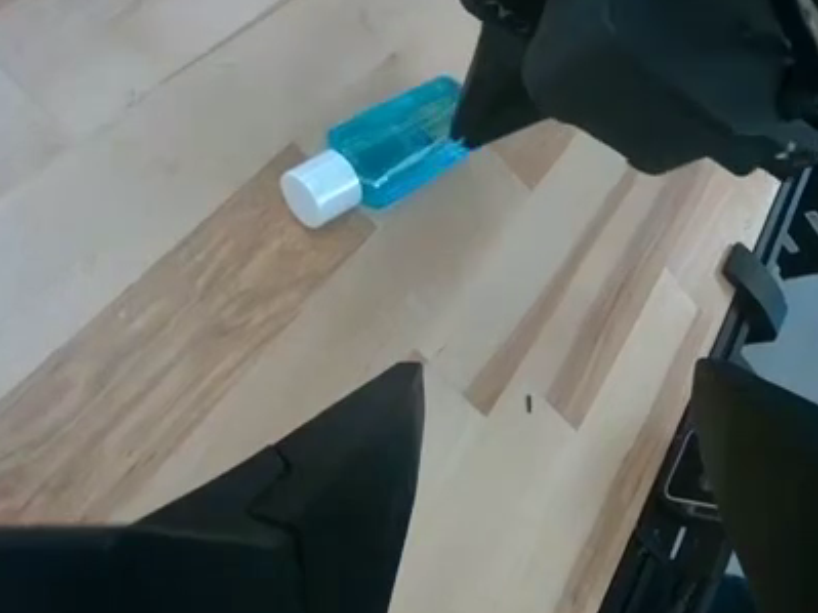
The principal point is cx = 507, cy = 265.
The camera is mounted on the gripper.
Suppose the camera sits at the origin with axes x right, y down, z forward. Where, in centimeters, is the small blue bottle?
(-4.4, -4.3, 25.5)
